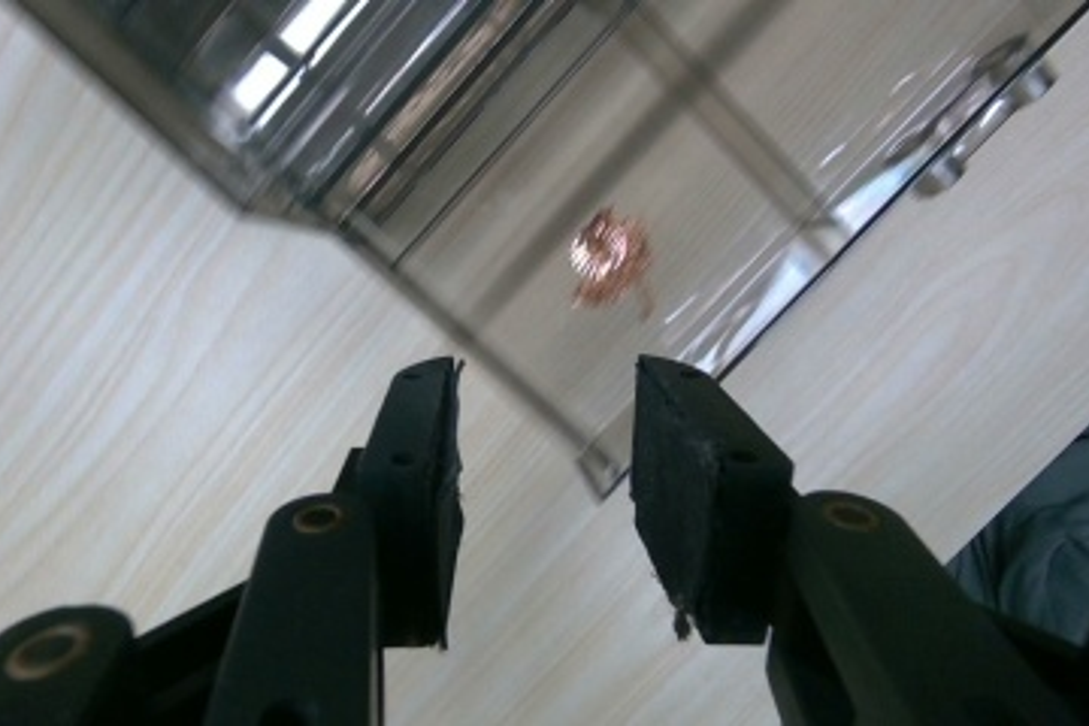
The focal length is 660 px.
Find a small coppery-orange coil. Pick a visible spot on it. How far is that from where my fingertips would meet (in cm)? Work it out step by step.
Where the fingertips would meet: at (555, 400), depth ~ 11.2 cm
Small coppery-orange coil: at (606, 252), depth ~ 22.0 cm
Forward = object depth - fingertip depth = 22.0 - 11.2 = 10.8 cm
Right of the fingertips ~ 2.7 cm
Down from the fingertips ~ -4.3 cm
Total distance = sqrt(forward**2 + right**2 + down**2) = sqrt(10.8**2 + 2.7**2 + (-4.3)**2) = 11.9 cm
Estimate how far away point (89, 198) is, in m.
0.220
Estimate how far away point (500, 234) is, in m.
0.220
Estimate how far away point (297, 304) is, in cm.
22.4
